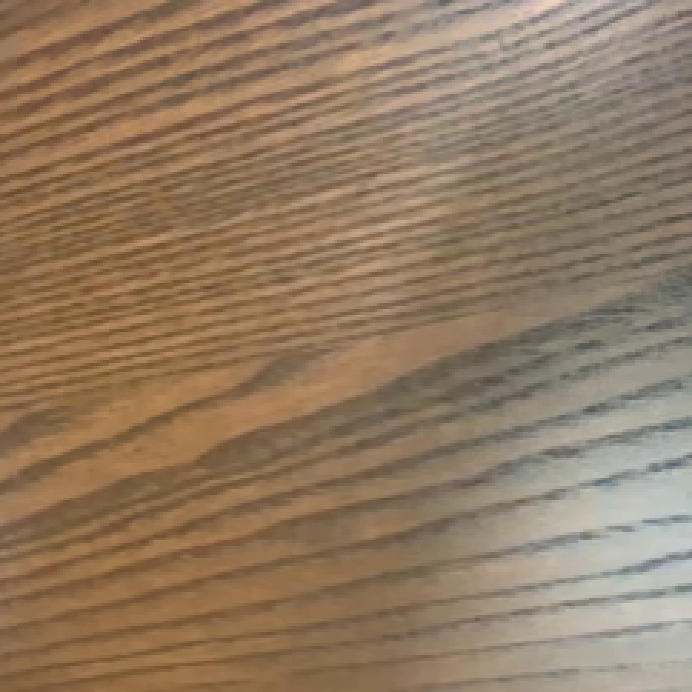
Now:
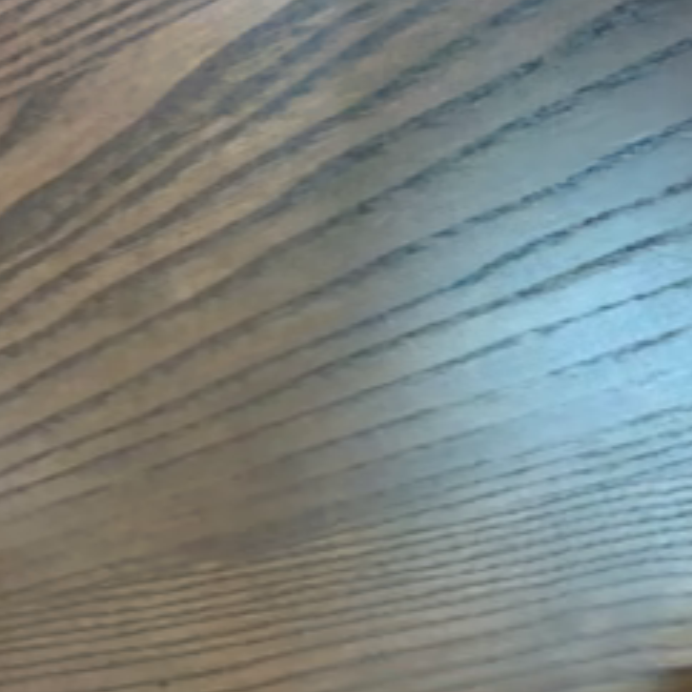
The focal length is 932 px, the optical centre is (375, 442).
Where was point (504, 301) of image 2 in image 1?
[662, 592]
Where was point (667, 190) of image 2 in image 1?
out of view
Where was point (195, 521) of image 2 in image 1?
out of view
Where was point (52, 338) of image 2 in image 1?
[239, 548]
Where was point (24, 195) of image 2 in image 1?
[250, 431]
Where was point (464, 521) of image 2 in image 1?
out of view
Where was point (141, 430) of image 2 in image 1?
[298, 638]
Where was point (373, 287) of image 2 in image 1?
[544, 559]
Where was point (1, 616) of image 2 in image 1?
out of view
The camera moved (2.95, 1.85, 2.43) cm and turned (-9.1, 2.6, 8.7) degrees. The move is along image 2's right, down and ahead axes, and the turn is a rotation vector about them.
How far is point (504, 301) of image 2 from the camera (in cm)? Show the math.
Match in image 1: (662, 592)
Lens distortion: small
With the camera's turn undone = (662, 592) rotated by (9.1, -2.6, -8.7) degrees = (622, 401)
Disparity in x = 622 - 504 = 118 px
Pixels from centre = 622 - 375 = 247 px
Depth = (focal length * move right - pixels from centre * move ahead) / disparity = (932 * 2.95 - 247 * 2.43) / 118 = (2749.4 - 600.21) / 118 = 2149.19 / 118 = 18.2 cm
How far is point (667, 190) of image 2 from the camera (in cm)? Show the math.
Match in image 1: out of view, so can't triangulate
Depth ~ 15.8 cm
